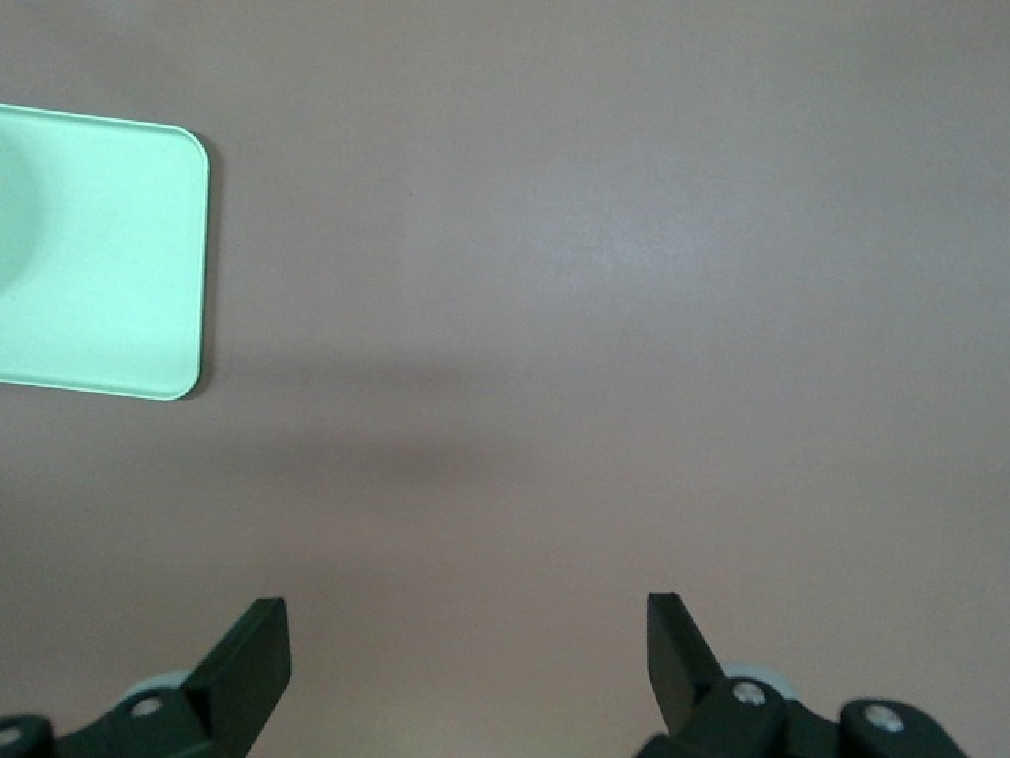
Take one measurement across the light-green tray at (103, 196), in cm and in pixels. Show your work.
Actual span ≈ 26.7 cm
Edge pixels: (93, 391), (105, 118)
Span in the image = √((105 - 93)² + (391 - 118)²) = 273 px
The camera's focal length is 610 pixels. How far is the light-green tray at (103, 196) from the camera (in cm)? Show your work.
Depth = focal length · actual span / span in the image = 610 · 26.7 / 273 = 59.7 cm
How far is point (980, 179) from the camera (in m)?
0.590
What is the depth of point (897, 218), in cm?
59.6
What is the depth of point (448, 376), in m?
0.618
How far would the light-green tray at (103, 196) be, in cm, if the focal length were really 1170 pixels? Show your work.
Depth = focal length · actual span / span in the image = 1170 · 26.7 / 273 = 114.4 cm
